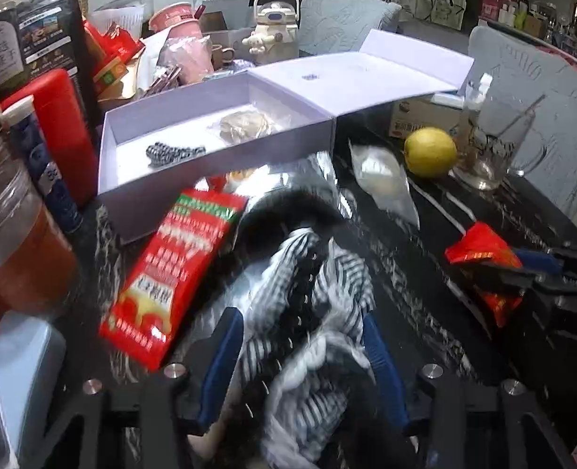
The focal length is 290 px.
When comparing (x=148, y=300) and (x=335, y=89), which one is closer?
(x=148, y=300)

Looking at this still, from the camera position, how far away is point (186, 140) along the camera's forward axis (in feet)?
1.140

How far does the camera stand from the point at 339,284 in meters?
0.135

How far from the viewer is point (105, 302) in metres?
0.189

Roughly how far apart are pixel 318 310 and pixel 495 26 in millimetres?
1907

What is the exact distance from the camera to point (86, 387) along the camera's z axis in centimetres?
6.3

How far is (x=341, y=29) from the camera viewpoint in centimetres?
66.7

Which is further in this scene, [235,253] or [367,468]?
[235,253]

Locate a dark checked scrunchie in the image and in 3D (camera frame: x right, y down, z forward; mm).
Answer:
(174,152), at (-122, -87, 283)

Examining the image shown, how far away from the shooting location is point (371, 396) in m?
0.147

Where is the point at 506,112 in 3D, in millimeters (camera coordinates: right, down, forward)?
(212, -121, 205)

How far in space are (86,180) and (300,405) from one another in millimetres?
310

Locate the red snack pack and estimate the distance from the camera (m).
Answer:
(179, 270), 0.182 m

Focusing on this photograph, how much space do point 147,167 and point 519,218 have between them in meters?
0.434

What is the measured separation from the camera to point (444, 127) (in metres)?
0.325

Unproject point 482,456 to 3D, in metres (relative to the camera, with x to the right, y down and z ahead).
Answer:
(0.117, 0.136, 0.106)

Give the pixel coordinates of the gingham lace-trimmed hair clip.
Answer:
[315, 298]

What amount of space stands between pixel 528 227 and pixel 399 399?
0.299 m

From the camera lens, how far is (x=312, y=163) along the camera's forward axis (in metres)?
0.247

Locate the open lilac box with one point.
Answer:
[217, 142]

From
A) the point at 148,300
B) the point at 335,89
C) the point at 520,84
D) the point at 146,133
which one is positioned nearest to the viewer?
the point at 148,300
